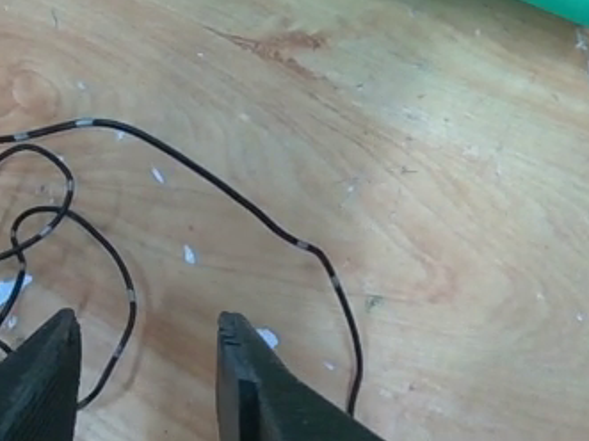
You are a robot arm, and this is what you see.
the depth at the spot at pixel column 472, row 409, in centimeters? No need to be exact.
18
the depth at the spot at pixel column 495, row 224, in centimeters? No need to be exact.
18
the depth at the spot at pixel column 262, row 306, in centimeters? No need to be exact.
18
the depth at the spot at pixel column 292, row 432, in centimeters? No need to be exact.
9
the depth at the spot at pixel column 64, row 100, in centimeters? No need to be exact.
19
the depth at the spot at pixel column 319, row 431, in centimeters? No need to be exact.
9
